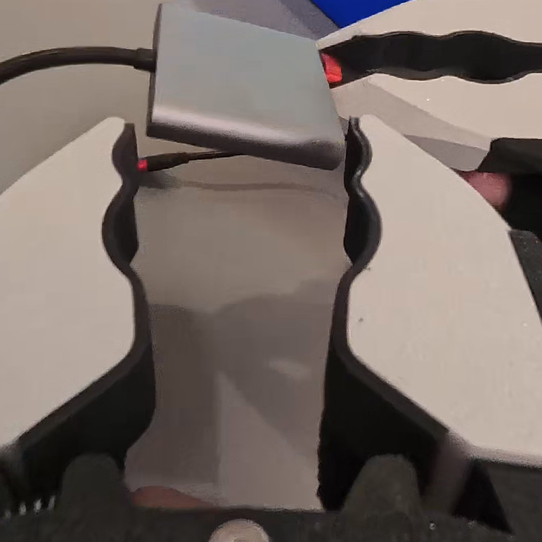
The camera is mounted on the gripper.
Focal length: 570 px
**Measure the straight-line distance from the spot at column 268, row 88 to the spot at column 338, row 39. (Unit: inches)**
2in

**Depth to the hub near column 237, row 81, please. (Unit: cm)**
15cm

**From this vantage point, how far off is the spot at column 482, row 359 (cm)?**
8cm

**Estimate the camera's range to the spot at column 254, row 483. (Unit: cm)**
22cm

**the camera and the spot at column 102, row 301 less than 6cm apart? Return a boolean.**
false

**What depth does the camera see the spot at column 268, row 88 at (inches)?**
6in

